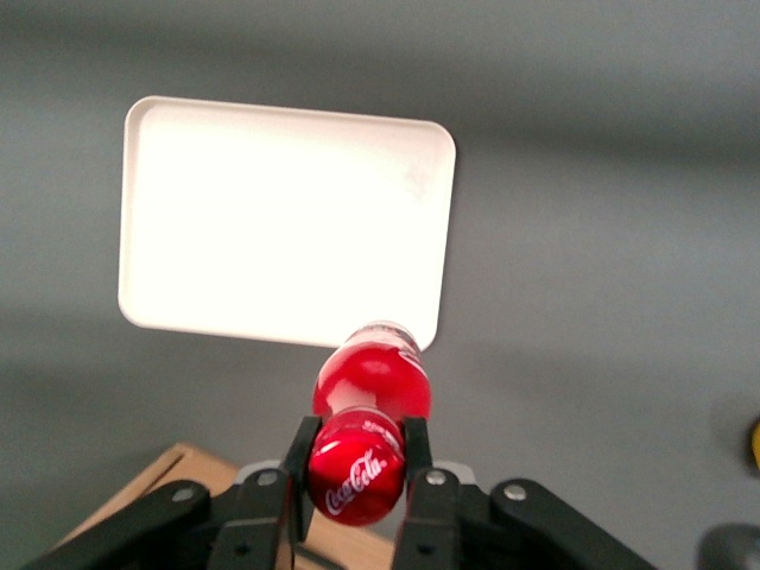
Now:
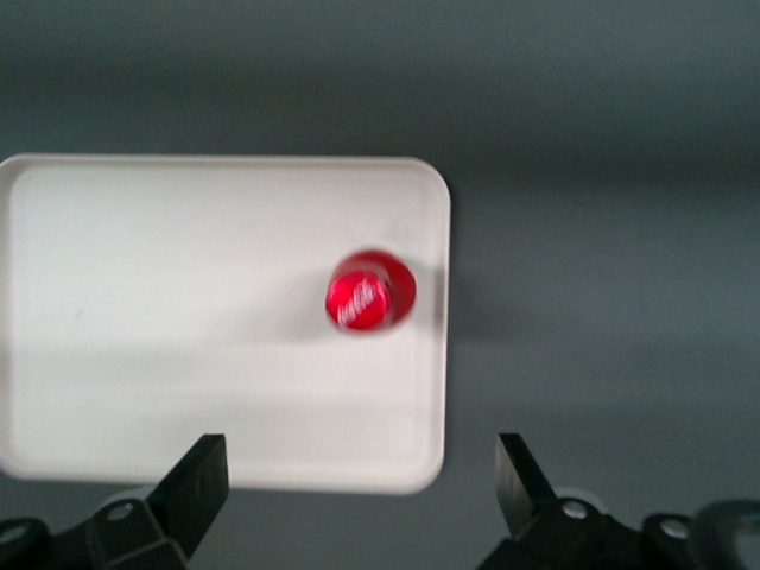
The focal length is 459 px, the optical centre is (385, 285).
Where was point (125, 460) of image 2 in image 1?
[212, 320]
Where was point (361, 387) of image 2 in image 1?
[382, 281]
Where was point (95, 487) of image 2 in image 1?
[190, 338]
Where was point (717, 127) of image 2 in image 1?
[648, 117]
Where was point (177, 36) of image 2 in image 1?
[270, 17]
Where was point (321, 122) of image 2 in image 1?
[369, 90]
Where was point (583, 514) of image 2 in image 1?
on the gripper
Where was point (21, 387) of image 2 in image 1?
[142, 264]
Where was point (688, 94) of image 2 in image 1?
[630, 92]
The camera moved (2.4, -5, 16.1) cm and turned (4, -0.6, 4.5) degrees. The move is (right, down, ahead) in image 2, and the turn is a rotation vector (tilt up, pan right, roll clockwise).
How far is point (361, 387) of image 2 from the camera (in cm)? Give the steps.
In image 1: (382, 281)
Lens distortion: small
Corrected for the turn = (382, 281) rotated by (-4, 0.6, -4.5) degrees = (388, 313)
Disparity in y = 313 - 387 = -74 px
Pixels from centre = 313 - 285 = 28 px
Depth = (focal length * move down - pixels from centre * move ahead) / disparity = (459 * (-5) - 28 * 16.1) / (-74) = (-2295 - 450.8) / (-74) = -2745.8 / (-74) = 37.1 cm
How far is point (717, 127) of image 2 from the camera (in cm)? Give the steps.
In image 1: (648, 117)
Lens distortion: small
Corrected for the turn = (648, 117) rotated by (-4, 0.6, -4.5) degrees = (635, 132)
Disparity in x = 635 - 717 = -82 px
Pixels from centre = 635 - 385 = 250 px
Depth = (focal length * move right - pixels from centre * move ahead) / disparity = (459 * 2.4 - 250 * 16.1) / (-82) = (1101.6 - 4025) / (-82) = -2923.4 / (-82) = 35.7 cm
